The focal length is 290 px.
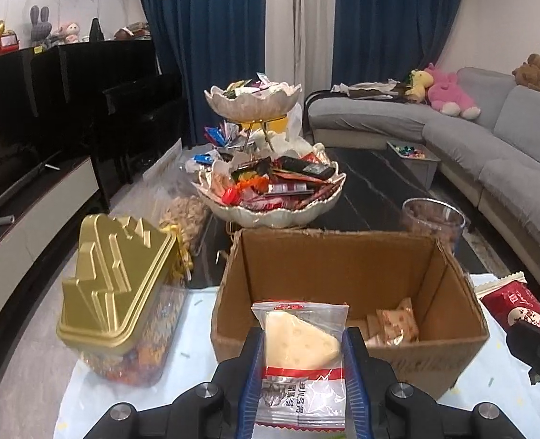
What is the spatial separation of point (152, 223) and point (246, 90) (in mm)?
296

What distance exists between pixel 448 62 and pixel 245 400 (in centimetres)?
312.5

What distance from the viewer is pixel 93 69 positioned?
1497mm

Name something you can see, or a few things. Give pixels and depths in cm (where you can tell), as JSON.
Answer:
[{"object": "pink plush", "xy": [447, 92], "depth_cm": 183.6}, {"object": "clear cheese-wedge packet", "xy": [300, 343]}, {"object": "cardboard box", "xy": [345, 271], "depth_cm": 33.3}]

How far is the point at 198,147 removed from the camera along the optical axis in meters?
2.578

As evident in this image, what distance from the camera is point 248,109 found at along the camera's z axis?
51.3 centimetres

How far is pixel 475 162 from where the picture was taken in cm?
111.2

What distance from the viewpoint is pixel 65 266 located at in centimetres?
121.8

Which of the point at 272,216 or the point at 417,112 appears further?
the point at 417,112

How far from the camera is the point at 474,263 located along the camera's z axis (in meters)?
0.470

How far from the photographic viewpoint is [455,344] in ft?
0.583

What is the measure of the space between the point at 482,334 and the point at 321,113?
5.910ft

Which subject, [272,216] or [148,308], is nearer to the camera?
[148,308]

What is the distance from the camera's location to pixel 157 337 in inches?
12.98

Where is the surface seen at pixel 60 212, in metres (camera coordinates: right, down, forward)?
(-1.029, -0.077, 1.169)

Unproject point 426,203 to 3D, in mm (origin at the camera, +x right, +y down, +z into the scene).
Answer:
(238, -31, 407)

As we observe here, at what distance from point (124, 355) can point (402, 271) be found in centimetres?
34.3

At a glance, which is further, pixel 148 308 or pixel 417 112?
pixel 417 112
